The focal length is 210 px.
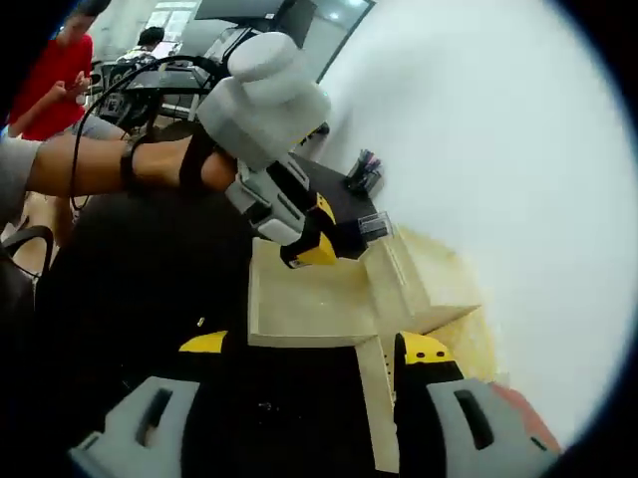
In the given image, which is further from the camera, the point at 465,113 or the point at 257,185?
the point at 465,113

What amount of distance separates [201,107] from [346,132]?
3.371 feet

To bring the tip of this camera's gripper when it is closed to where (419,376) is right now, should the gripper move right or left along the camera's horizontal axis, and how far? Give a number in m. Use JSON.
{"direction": "right", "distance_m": 0.030}

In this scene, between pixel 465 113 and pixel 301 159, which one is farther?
pixel 301 159

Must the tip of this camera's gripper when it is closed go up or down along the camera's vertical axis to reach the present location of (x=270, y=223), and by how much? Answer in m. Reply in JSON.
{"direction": "up", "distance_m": 0.066}

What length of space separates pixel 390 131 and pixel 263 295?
2.326ft

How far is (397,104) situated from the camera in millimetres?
650

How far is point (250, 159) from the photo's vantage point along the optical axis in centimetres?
12.2

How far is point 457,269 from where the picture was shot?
312 millimetres

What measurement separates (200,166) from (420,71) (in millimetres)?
862

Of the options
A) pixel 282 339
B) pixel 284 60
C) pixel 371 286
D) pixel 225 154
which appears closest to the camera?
pixel 284 60

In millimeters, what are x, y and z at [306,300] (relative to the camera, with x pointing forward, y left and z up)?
(240, 11, -73)

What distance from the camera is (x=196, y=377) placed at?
60 mm

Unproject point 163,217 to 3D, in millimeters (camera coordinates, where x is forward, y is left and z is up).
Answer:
(265, 235, 32)

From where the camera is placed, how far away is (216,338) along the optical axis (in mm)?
93

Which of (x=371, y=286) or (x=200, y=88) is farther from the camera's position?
(x=200, y=88)

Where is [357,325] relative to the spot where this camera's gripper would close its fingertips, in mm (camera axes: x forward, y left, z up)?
(122, -41, -55)

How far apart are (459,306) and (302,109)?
0.28 metres

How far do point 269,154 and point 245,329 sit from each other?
0.20 m

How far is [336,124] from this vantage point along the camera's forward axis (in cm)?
113.6

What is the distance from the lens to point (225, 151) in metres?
0.12

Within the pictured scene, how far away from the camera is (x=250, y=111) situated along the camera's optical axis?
9.6cm

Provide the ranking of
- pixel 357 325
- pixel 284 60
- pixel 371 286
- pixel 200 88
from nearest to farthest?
pixel 284 60, pixel 357 325, pixel 371 286, pixel 200 88

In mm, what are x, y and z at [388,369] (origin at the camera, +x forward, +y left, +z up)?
(275, -115, -210)

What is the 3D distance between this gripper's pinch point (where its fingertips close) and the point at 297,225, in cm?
7.7

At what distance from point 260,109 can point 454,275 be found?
339 mm

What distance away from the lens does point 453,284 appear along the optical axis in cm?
25.7
